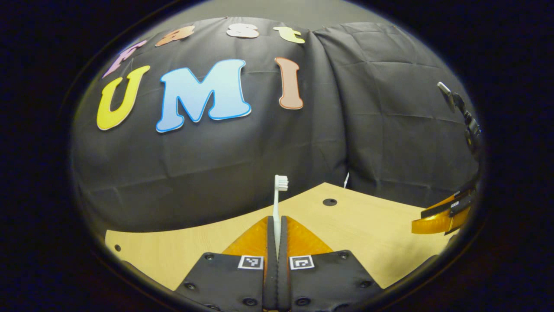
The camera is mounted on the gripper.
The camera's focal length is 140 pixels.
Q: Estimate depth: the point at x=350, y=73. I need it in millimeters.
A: 638 millimeters.
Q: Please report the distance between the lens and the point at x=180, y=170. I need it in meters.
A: 0.436 meters.
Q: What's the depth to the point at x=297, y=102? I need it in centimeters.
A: 65.7 centimeters.
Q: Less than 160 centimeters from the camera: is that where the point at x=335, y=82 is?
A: Yes.
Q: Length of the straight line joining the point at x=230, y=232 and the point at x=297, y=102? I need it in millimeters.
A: 707 millimeters.
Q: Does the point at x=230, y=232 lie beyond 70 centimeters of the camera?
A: No.
